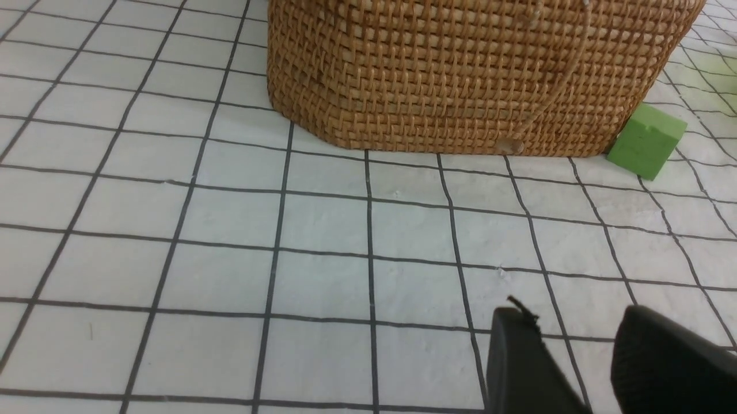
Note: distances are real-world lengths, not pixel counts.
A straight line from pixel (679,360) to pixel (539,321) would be 16.9 cm long.
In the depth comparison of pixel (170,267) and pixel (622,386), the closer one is pixel (622,386).
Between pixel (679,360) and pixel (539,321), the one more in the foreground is pixel (679,360).
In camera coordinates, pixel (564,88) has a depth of 32.0 cm.
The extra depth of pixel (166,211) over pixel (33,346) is 6.1 cm.
